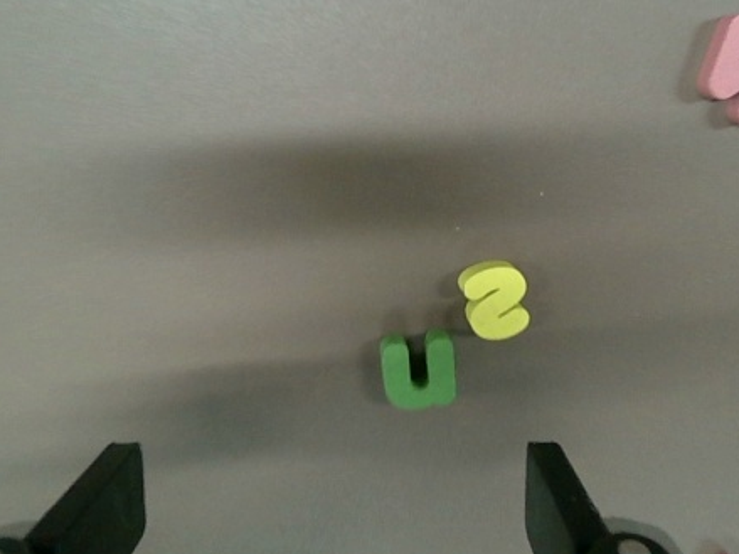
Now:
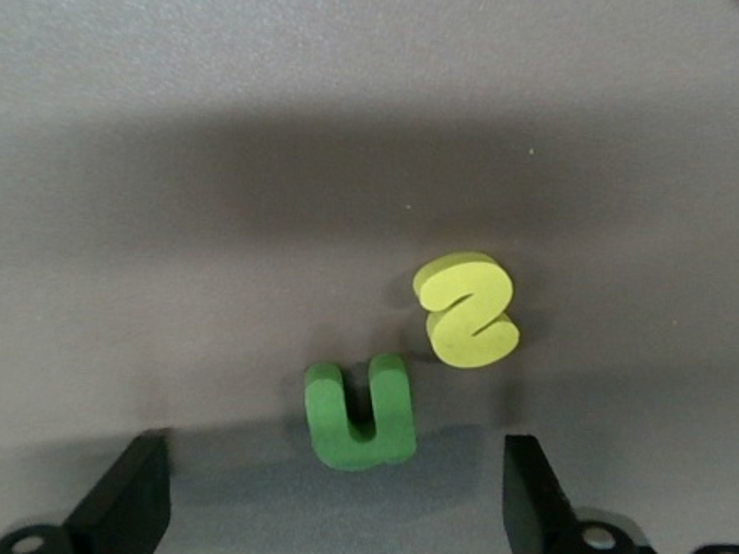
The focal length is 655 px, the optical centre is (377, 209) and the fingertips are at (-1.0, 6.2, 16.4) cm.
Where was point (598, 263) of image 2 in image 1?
[586, 269]
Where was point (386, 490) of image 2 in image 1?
[436, 423]
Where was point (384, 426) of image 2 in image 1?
[434, 378]
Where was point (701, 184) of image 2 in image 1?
[656, 217]
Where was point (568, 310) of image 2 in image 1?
[564, 301]
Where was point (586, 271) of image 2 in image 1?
[576, 276]
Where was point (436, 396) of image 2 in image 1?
[471, 358]
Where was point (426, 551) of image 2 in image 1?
[463, 470]
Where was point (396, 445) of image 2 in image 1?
[443, 392]
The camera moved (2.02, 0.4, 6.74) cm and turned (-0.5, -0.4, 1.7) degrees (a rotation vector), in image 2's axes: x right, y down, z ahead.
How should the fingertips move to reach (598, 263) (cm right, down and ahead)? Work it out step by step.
Same point in image 1: (586, 269)
Lens distortion: small
Without the rotation = (586, 269) rotated by (0.5, 0.4, -1.7) degrees = (593, 257)
Parallax in y = 257 − 263 = -6 px, too small to triangulate
Depth ≈ 14.7 cm
Right of the camera = (x − centre x) × depth ÷ focal length = (598 − 377) × 14.7 ÷ 655 = 5.0 cm
Down from the camera = (y − centre y) × depth ÷ focal length = (263 − 209) × 14.7 ÷ 655 = 1.2 cm
From the fingertips = (right, down, depth) − fingertips = (5.0, 1.2, 14.7) − (-1.0, 6.2, 16.4) = (6.0, -5.0, -1.7) cm
Would the fingertips close on that exact spot? no
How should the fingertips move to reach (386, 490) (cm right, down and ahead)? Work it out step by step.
Same point in image 1: (436, 423)
Lens distortion: small
Without the rotation = (436, 423) rotated by (0.5, 0.4, -1.7) degrees = (447, 415)
Parallax in y = 415 − 490 = -75 px
Pixels from centre = 415 − 209 = 206 px
Depth = (focal length × move down − pixels from centre × move ahead) ÷ parallax = (655 × 0.4 − 206 × 6.74) ÷ (-75) = (262 − 1388.44) ÷ (-75) = -1126.44 ÷ (-75) = 15.0 cm
Right of the camera = (x − centre x) × depth ÷ focal length = (386 − 377) × 15.0 ÷ 655 = 0.2 cm
Down from the camera = (y − centre y) × depth ÷ focal length = (490 − 209) × 15.0 ÷ 655 = 6.4 cm
From the fingertips = (right, down, depth) − fingertips = (0.2, 6.4, 15.0) − (-1.0, 6.2, 16.4) = (1.2, 0.2, -1.4) cm
Would the fingertips close on that exact spot? yes
